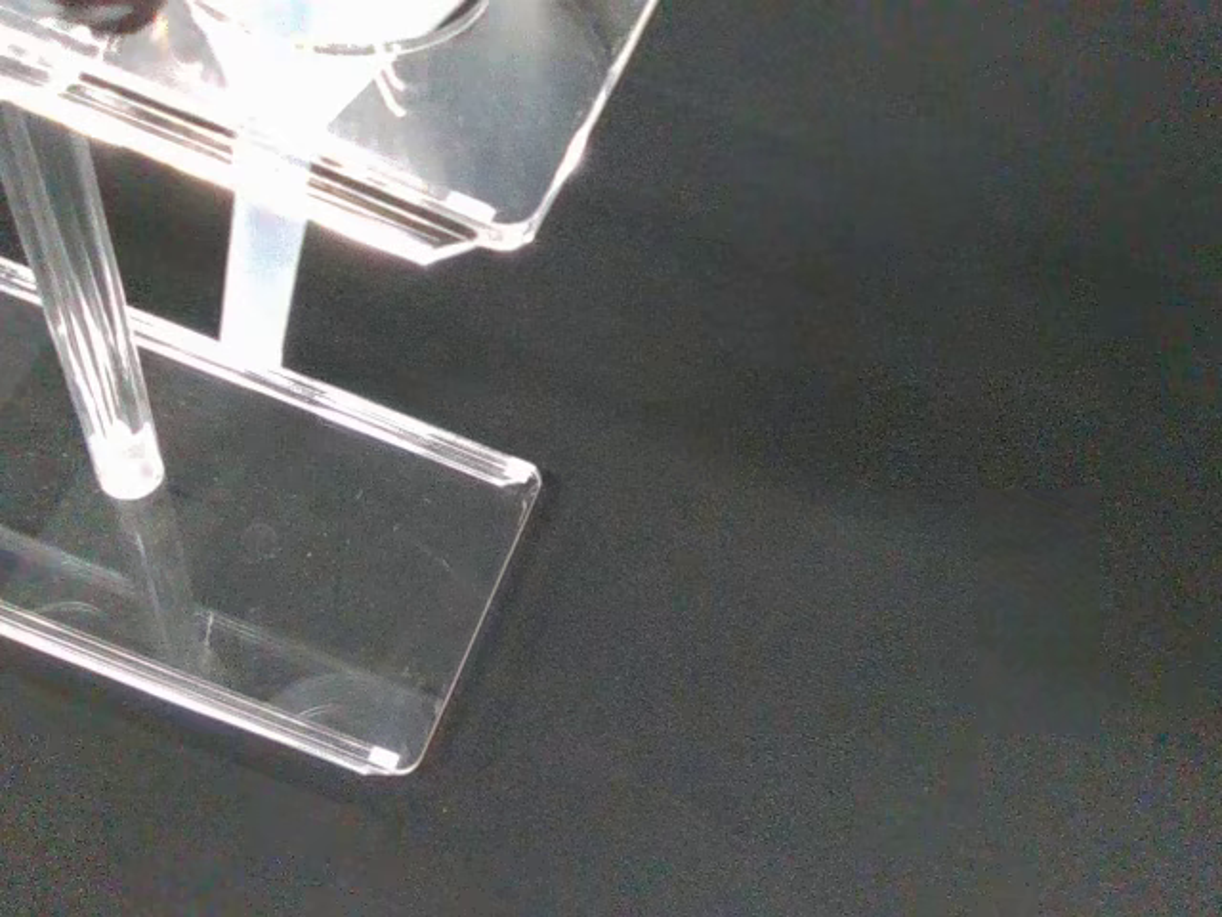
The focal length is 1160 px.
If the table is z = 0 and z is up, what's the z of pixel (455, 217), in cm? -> Its height is 18.4 centimeters.
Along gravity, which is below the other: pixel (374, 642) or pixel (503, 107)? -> It's pixel (374, 642).
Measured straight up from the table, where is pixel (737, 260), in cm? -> Its height is 0.0 centimeters.
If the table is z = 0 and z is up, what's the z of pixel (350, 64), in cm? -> It's 18.6 centimeters up.
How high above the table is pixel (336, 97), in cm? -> It's 18.5 centimeters up.
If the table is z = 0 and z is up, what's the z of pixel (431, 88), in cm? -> It's 18.6 centimeters up.
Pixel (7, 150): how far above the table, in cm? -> Its height is 12.3 centimeters.
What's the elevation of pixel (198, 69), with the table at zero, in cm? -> It's 18.3 centimeters up.
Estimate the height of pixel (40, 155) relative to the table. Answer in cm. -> Its height is 12.2 centimeters.
